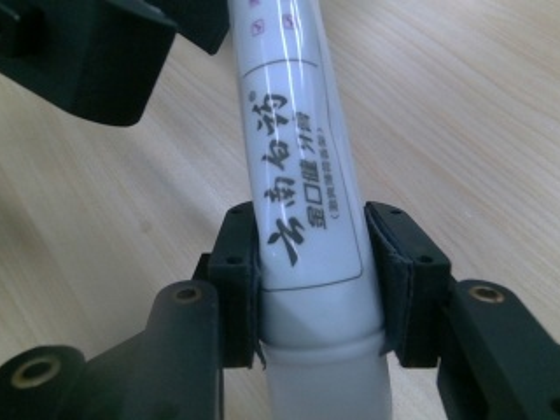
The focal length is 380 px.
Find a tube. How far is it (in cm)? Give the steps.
Location: (319, 300)
Edge pixels: (256, 215), (361, 204)
Apparent span = √((361 − 256)² + (215 − 204)²) = 106 px
Real span ≈ 2.3 cm
Depth = focal length × real span ÷ apparent span = 380 × 2.3 ÷ 106 = 8.2 cm
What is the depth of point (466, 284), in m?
0.073
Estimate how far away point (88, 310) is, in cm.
17.0
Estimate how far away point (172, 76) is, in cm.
23.9
